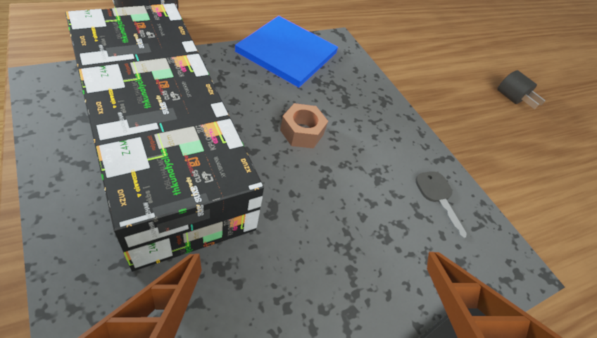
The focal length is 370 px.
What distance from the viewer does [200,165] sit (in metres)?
0.211

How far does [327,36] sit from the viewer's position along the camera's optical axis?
407mm

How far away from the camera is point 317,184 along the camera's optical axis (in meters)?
0.284

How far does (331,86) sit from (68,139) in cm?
22.3

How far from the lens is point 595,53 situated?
1.641 feet

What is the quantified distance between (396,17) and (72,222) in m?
0.409

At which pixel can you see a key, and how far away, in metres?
(438, 193), 0.297 metres

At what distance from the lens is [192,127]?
0.746ft

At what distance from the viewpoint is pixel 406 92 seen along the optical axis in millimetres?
375

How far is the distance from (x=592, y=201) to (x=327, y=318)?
0.883 ft

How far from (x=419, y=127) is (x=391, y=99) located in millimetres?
40

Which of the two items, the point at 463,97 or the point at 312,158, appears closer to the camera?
the point at 312,158

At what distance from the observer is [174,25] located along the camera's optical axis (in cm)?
28.4

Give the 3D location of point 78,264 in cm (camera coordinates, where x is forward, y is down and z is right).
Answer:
(21.8, 5.6, -12.8)

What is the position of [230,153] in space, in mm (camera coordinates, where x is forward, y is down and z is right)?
(220, -9, -40)

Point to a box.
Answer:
[161, 135]

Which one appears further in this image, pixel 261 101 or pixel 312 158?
pixel 261 101

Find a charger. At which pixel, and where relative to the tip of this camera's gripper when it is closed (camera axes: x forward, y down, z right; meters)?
[520, 89], offset (0.257, -0.111, 0.220)

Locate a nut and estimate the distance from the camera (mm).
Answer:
(306,119), 315 mm

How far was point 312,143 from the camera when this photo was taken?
30.0 cm

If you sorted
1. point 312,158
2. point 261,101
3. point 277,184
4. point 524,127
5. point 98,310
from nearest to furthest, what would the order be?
point 98,310
point 277,184
point 312,158
point 261,101
point 524,127

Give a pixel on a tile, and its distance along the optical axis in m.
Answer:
(286, 51), 0.366 m
